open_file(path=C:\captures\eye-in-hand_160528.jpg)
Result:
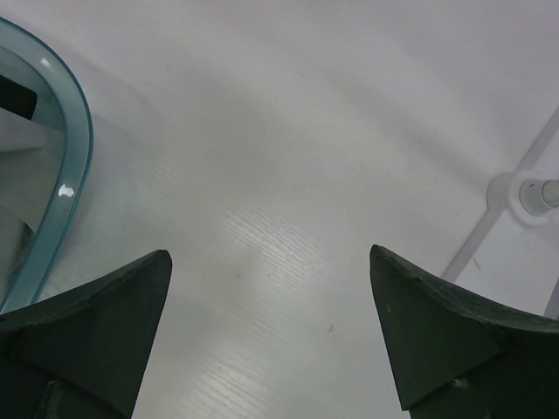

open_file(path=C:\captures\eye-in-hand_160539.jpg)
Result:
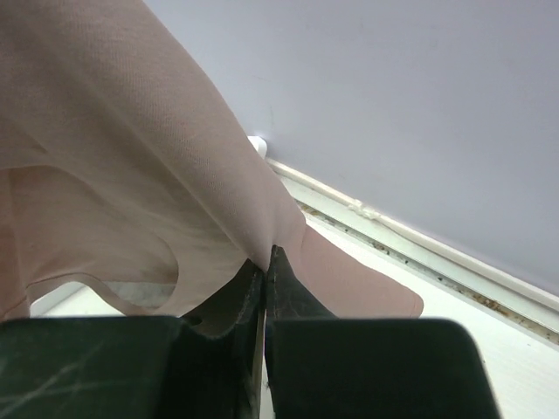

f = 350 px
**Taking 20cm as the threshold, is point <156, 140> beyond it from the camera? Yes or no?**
No.

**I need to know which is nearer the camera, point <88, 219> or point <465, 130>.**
Point <88, 219>.

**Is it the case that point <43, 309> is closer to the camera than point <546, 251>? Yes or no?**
No.

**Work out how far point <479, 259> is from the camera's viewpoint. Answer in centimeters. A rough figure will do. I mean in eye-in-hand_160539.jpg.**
30cm.

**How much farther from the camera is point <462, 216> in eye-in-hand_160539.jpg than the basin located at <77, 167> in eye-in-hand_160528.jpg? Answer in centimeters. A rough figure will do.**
9cm.

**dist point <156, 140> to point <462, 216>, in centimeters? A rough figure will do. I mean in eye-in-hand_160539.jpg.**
26cm.

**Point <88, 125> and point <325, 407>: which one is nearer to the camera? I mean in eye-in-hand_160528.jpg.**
Point <88, 125>.

